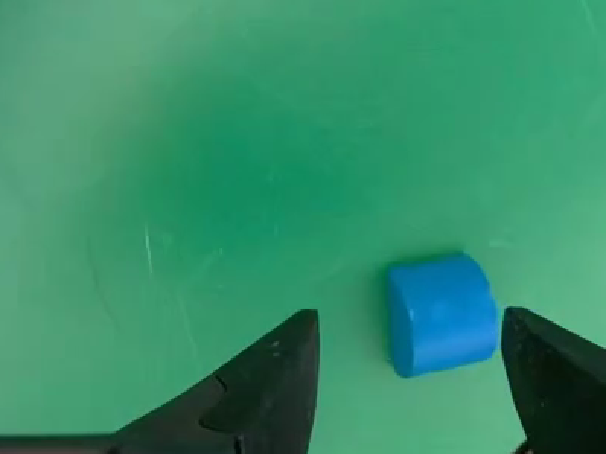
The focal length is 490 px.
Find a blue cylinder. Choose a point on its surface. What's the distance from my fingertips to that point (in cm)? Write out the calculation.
Where the fingertips would meet: pixel (407, 333), depth ≈ 11.0 cm
Blue cylinder: pixel (440, 297), depth ≈ 14.9 cm
Forward = object depth - fingertip depth = 14.9 - 11.0 = 3.9 cm
Right of the fingertips ≈ 1.4 cm
Down from the fingertips ≈ -0.4 cm
Distance = sqrt(forward^2 + right^2 + down^2) = sqrt(3.9^2 + 1.4^2 + (-0.4)^2) = 4.2 cm
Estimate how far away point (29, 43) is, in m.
0.112
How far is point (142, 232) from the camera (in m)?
0.132
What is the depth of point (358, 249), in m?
0.152
